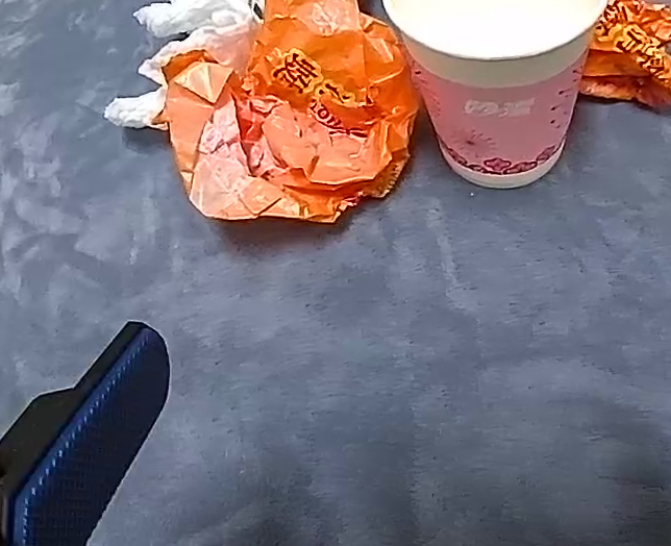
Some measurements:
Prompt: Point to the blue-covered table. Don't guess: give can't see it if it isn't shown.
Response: column 5, row 185

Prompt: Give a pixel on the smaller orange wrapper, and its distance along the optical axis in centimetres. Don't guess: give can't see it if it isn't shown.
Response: column 635, row 44, 21.2cm

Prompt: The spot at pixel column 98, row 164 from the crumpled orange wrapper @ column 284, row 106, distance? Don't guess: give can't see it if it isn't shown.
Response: 10.2cm

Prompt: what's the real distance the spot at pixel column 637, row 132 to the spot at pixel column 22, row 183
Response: They're about 28.8cm apart.

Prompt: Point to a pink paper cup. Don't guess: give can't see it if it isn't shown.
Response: column 493, row 50

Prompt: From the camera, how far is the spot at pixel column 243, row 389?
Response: Estimated at 22.7cm.

